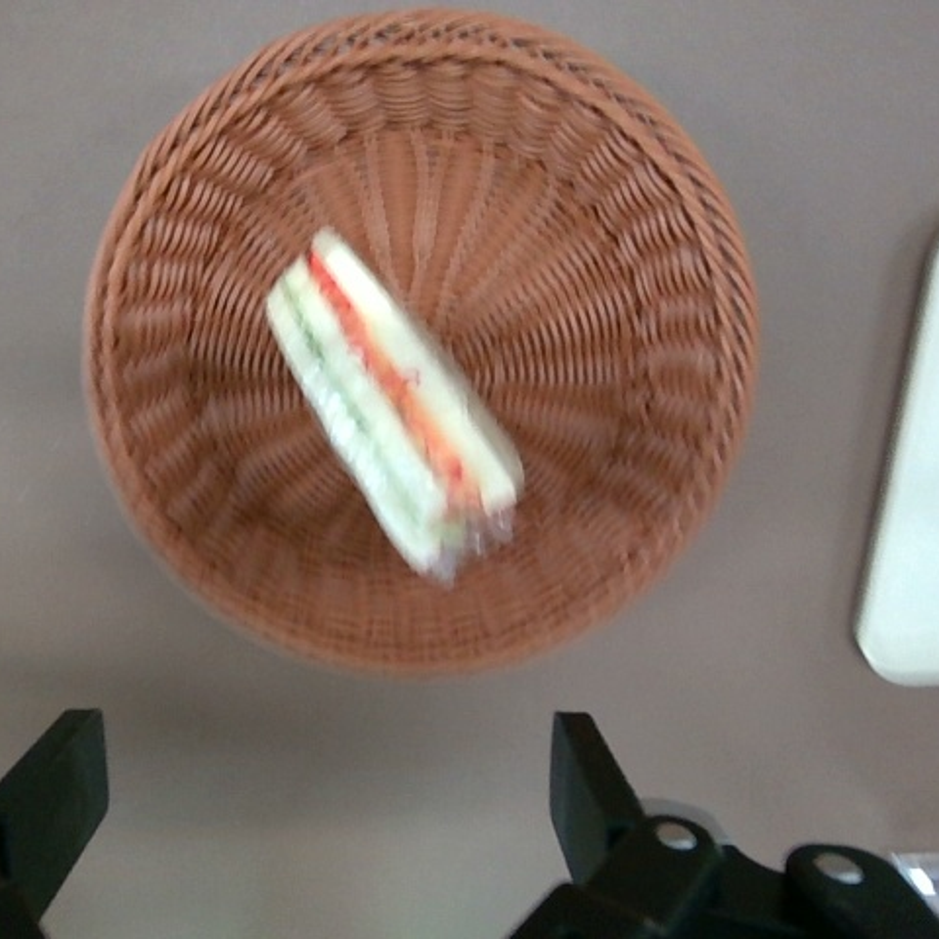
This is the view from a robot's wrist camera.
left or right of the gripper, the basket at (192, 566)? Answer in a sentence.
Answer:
With respect to the fingers, the basket at (192, 566) is located on the left.
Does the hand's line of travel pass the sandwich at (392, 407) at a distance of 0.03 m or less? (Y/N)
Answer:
N
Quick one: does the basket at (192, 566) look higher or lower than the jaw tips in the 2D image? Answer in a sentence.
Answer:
In the 2D image, the basket at (192, 566) appears higher than the jaw tips.
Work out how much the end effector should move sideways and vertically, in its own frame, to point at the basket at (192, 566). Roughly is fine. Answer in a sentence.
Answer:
In the gripper's own frame, pointing the fingers straight at the basket at (192, 566) calls for a shift of 0.08 m to the left and 0.02 m down.
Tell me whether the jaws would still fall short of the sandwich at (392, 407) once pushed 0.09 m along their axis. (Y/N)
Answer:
Y
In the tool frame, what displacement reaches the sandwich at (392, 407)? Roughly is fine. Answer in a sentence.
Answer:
The TCP reaches the sandwich at (392, 407) after a tool-frame translation of 0.01 m to the right, 0.06 m up and 0.14 m forward.
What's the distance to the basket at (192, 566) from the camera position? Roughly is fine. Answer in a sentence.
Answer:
The scene depth at the basket at (192, 566) is 0.36 m.
